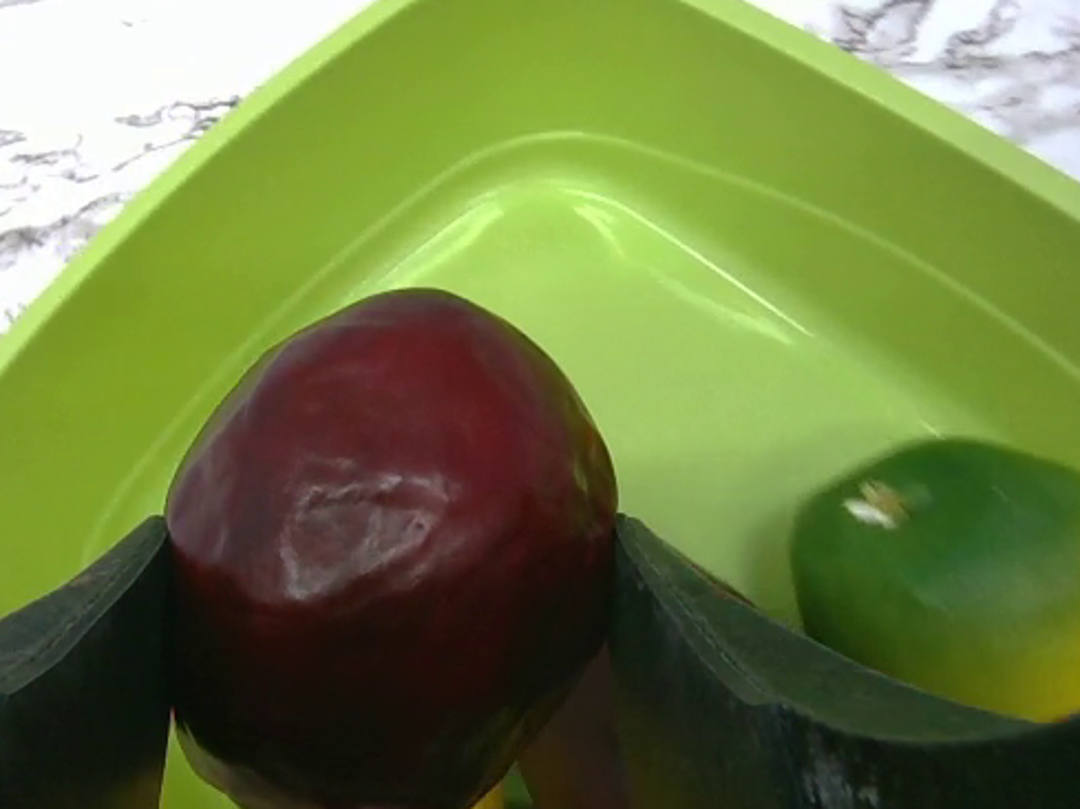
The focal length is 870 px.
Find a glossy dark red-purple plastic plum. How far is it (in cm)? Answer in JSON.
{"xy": [392, 558], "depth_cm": 10.6}
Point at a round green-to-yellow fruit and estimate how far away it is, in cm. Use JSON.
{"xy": [975, 580], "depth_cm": 18.2}
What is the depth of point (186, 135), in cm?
34.3
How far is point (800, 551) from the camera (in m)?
0.215
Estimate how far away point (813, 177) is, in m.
0.238
